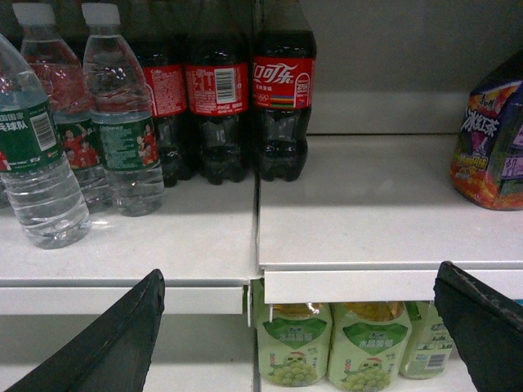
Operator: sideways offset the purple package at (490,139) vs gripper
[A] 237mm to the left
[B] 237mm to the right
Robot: B
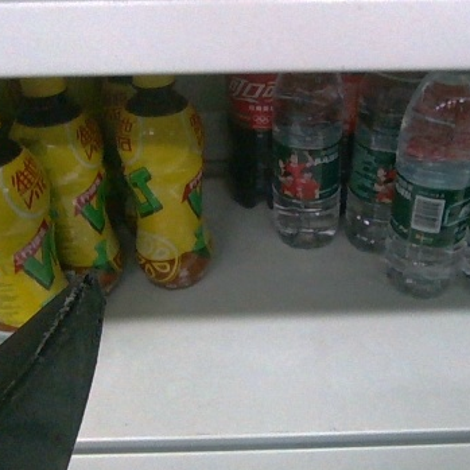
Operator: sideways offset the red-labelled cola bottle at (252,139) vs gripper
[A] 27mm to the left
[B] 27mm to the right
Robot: A
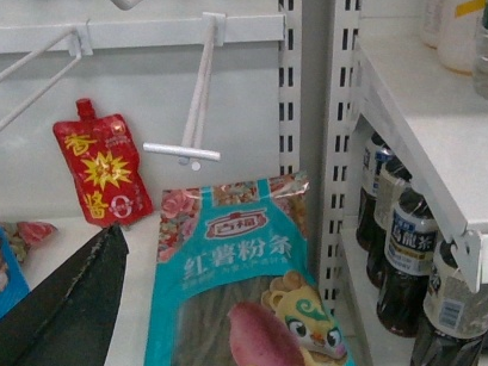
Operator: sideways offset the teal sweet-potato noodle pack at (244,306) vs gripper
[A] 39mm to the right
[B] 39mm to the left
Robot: B
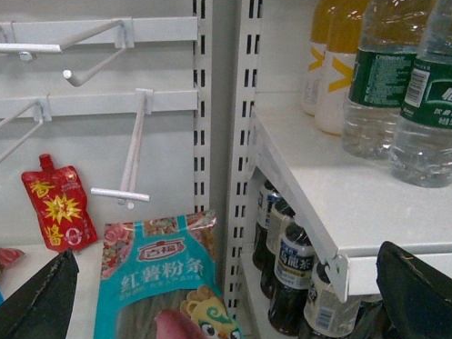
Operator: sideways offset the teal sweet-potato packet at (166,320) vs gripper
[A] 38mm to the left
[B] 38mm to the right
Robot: A
